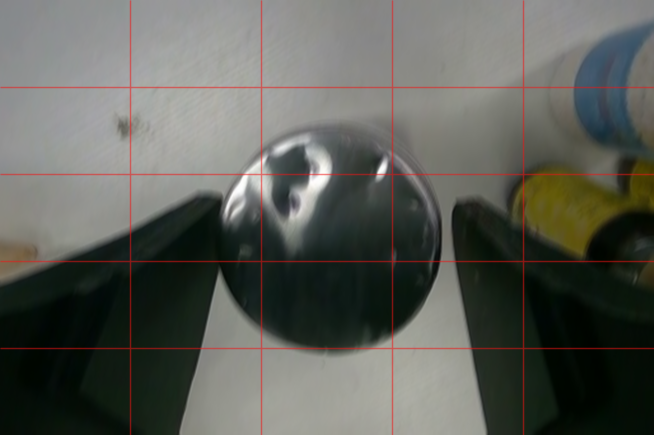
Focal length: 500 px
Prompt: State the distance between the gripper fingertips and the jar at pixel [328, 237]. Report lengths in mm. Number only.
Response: 31

